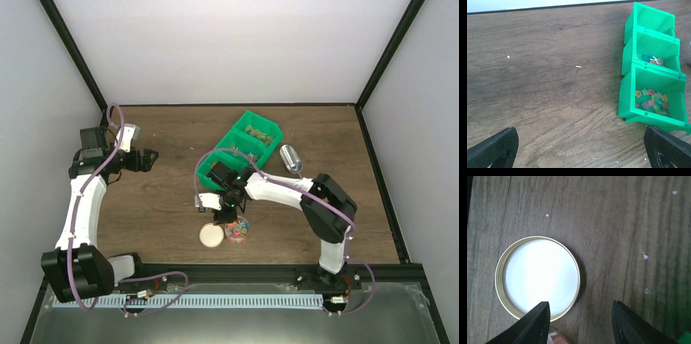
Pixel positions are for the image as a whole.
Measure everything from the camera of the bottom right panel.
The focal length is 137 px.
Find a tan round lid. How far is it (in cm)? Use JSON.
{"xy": [537, 277], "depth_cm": 14.2}
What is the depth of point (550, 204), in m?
0.144
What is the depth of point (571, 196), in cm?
14.2
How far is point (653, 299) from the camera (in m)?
0.132
